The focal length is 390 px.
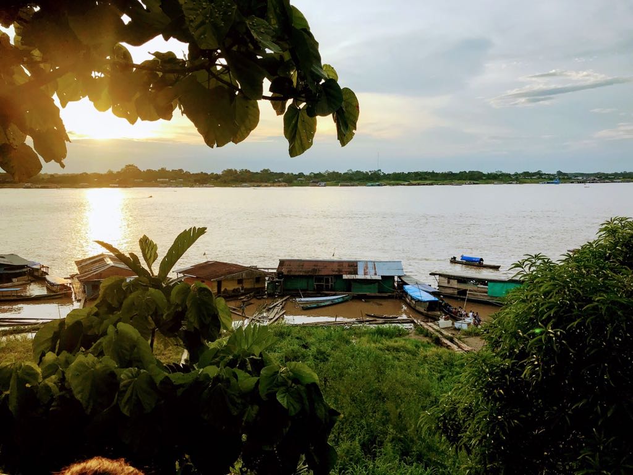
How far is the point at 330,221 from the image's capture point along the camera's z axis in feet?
229

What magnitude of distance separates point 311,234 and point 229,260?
19.5m

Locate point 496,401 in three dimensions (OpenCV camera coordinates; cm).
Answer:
(177, 160, 382)

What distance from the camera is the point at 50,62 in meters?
1.33

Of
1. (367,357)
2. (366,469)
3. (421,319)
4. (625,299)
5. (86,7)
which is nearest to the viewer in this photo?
(86,7)

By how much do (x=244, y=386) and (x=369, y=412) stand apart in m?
7.22

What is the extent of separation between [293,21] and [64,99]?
1025 millimetres

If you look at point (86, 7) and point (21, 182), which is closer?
point (86, 7)

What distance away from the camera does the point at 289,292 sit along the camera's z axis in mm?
26781

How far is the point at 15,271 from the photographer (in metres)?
28.9

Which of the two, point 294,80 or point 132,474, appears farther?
point 132,474

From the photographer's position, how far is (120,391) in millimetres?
1724

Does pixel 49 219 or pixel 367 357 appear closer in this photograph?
pixel 367 357

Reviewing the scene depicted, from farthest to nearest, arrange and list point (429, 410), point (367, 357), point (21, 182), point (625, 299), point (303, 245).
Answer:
point (303, 245) > point (367, 357) > point (429, 410) > point (625, 299) > point (21, 182)

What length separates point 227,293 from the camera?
25.8 m

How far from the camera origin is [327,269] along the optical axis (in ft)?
89.0

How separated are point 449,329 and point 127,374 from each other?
19593mm

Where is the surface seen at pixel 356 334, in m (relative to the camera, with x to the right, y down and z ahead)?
(1.75, 4.18, 16.84)

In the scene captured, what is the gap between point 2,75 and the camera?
4.18 ft

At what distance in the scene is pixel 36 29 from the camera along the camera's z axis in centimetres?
103

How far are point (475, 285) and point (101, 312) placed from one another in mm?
27575

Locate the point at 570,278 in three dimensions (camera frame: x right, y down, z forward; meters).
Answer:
(2.25, 0.36, 3.44)

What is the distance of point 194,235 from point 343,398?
7.48 metres
